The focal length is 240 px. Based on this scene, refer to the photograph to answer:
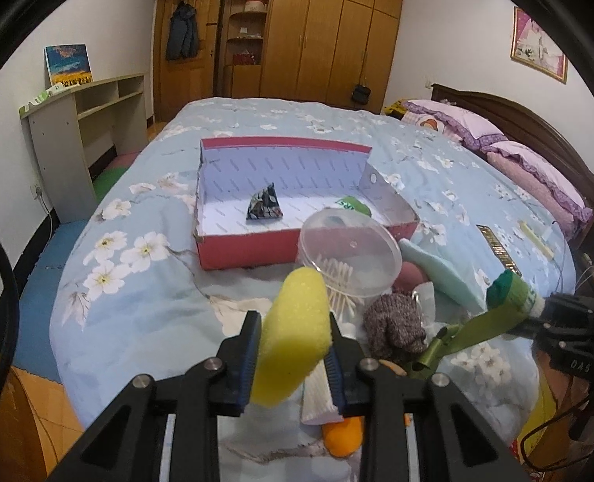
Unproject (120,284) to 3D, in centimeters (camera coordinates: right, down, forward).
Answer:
(-19.0, 4.3, 20.5)

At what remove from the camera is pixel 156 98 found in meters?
2.44

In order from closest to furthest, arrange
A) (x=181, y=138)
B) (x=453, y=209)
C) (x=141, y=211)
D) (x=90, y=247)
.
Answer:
(x=90, y=247) < (x=141, y=211) < (x=453, y=209) < (x=181, y=138)

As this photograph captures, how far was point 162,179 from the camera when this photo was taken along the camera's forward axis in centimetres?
37.6

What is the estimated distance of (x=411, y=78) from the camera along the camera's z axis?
209.6cm

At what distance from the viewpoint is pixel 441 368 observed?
0.19 meters

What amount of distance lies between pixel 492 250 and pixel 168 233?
59.8cm

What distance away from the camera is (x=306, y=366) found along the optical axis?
0.10 metres

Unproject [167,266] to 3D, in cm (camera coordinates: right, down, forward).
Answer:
(-14.0, 2.6, 23.2)

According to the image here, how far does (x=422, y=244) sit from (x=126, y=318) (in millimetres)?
397

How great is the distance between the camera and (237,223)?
306 mm

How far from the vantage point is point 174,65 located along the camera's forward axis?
218.6 cm

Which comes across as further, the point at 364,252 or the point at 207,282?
the point at 207,282

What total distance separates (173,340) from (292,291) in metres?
0.14

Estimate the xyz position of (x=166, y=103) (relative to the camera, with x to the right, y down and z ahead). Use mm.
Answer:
(-1754, -1929, 2535)

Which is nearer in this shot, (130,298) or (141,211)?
(130,298)

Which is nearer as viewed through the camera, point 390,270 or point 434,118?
point 390,270

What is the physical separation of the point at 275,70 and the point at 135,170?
8.539ft

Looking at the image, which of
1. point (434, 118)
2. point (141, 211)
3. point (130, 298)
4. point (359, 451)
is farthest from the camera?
point (434, 118)

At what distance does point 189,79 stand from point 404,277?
338.2 cm

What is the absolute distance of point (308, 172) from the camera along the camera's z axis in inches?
15.26

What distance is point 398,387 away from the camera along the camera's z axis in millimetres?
62
